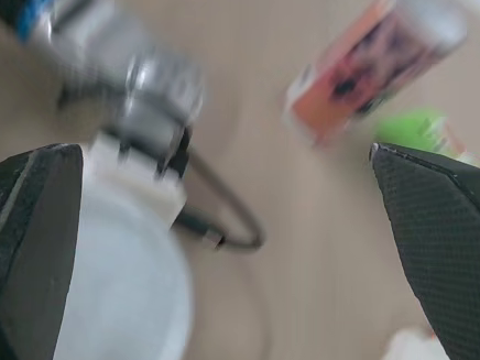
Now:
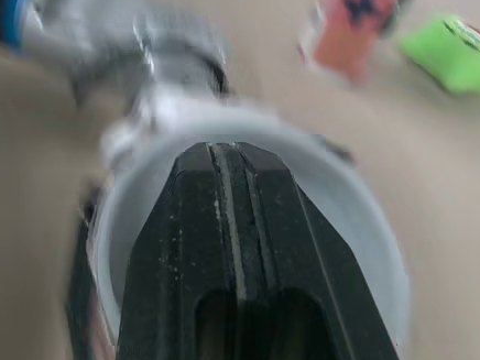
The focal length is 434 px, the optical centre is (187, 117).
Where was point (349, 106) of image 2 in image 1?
[303, 167]
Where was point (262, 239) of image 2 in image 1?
on the gripper
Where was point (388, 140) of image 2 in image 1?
[322, 211]
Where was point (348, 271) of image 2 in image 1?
on the gripper
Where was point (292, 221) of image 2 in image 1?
on the gripper
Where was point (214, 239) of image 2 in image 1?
on the gripper
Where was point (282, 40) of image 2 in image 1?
[272, 80]
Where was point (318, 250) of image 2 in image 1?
on the gripper
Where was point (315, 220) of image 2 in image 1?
on the gripper
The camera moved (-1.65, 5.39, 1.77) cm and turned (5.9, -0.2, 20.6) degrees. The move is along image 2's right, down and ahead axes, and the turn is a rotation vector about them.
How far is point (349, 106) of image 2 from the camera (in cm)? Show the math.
Same point in image 1: (303, 167)
Lens distortion: small
Without the rotation = (303, 167) rotated by (-5.9, 0.2, -20.6) degrees = (324, 167)
Shift in y = 167 − 106 = 61 px
Pixels from centre = 167 − 117 = 50 px
Depth = (focal length × move down − pixels from centre × move ahead) / shift = (434 × 5.39 − 50 × 1.77) / 61 = (2339.26 − 88.5) / 61 = 2250.76 / 61 = 36.9 cm
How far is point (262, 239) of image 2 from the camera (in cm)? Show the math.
Same point in image 1: it moves with the camera, so can't triangulate
Depth ≈ 6.1 cm
